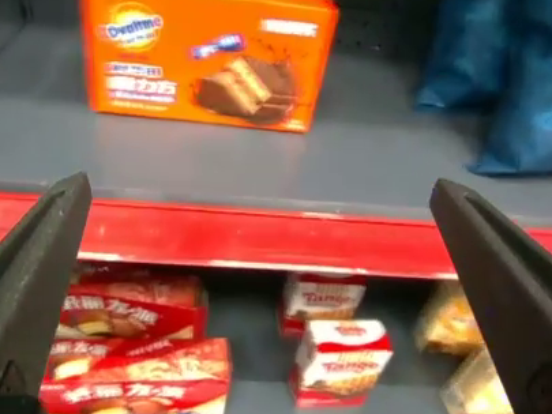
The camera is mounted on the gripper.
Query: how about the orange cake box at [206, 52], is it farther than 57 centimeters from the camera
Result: no
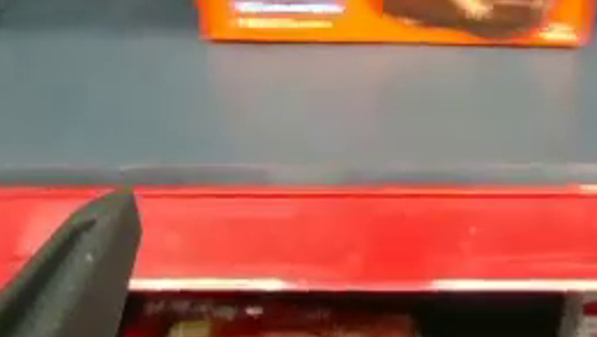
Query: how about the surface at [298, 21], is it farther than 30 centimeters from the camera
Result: yes
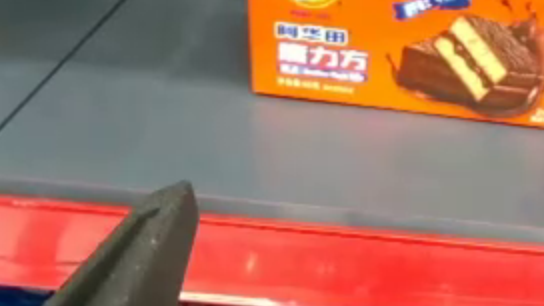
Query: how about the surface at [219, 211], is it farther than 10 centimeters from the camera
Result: yes
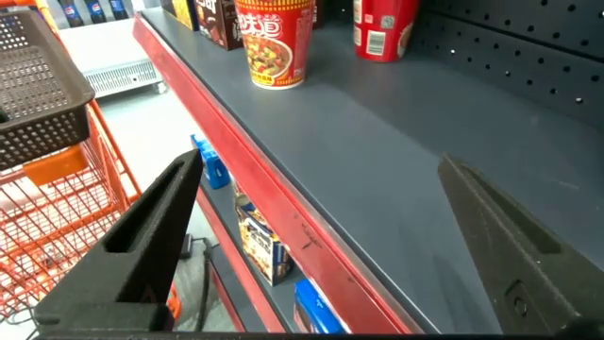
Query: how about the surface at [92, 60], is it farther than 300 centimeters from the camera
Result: no
